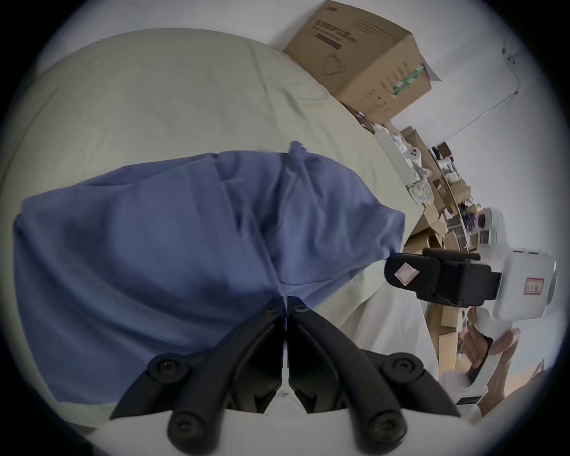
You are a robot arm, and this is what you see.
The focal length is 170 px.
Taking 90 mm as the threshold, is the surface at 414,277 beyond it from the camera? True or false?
True.
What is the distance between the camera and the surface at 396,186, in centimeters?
47.9 cm.
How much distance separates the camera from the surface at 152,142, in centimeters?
12.0 cm.
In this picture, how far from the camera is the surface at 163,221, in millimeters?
104 mm.
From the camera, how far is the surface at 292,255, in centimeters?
14.9 cm.
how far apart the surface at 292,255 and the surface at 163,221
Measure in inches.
4.4 in.
